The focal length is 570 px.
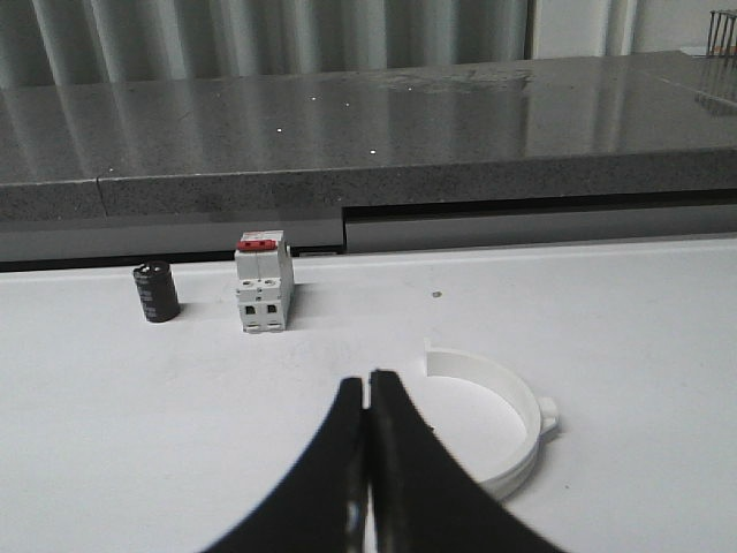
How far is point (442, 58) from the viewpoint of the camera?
40.21 inches

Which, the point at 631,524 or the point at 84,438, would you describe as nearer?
the point at 631,524

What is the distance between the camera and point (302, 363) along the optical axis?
0.43 m

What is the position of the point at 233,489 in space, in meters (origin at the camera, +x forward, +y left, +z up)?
(0.330, 0.076, -0.131)

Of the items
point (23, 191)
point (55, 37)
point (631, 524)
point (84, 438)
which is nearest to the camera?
point (631, 524)

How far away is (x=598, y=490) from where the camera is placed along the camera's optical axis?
0.31 m

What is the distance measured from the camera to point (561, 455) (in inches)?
13.26

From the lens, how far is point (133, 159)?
593 millimetres

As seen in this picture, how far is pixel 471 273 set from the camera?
0.54 metres

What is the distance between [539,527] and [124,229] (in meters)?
0.47

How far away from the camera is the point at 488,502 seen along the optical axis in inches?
2.77

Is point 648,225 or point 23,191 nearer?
point 23,191

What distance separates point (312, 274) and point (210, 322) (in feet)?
0.37

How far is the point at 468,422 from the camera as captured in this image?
36.6 centimetres

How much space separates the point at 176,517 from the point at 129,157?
404 mm

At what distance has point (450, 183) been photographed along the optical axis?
0.53m

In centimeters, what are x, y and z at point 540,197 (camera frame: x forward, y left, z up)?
(54.5, -16.9, 6.3)

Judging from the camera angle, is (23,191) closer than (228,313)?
No

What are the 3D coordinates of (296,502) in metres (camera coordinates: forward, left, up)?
(0.071, 0.009, -0.030)

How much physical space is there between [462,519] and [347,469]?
0.02 m

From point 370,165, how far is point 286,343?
0.19 m

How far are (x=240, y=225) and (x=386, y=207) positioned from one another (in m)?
0.15

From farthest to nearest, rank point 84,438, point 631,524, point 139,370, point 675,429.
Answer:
point 139,370, point 84,438, point 675,429, point 631,524
